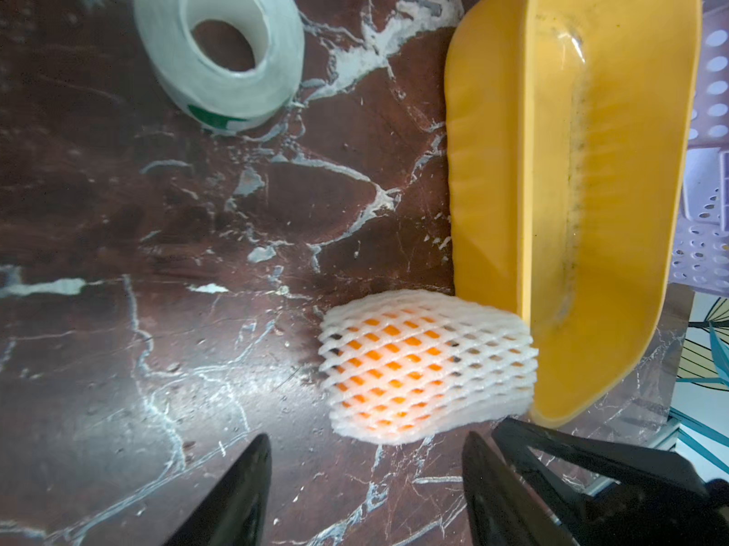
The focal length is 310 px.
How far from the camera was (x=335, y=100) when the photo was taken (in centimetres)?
15.5

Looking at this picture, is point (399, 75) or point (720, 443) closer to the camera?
point (399, 75)

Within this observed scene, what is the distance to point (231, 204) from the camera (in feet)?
0.46

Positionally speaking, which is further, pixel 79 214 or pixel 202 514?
pixel 79 214

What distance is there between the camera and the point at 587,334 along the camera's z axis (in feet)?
0.82

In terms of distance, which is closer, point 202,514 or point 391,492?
point 202,514

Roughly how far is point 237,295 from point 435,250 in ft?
0.41

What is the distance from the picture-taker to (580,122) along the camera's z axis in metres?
0.24

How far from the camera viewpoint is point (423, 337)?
0.451ft

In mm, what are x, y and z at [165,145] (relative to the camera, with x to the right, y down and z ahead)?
(-81, -49, 126)

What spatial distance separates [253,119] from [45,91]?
0.228 ft

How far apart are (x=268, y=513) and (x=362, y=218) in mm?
169

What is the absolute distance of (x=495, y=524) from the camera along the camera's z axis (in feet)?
0.25

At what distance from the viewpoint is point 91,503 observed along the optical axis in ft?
0.45

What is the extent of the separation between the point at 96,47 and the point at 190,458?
16.8cm

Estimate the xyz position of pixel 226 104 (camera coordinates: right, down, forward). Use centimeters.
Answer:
(-4.9, -5.6, 11.0)

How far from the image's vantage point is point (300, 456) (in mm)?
182

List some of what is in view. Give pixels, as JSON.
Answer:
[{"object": "foam net", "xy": [428, 358]}]
